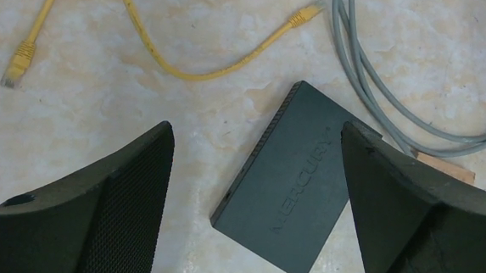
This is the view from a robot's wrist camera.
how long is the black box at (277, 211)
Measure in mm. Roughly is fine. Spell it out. One hundred fifty-seven millimetres.
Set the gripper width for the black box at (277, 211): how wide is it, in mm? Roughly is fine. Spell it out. One hundred three millimetres.
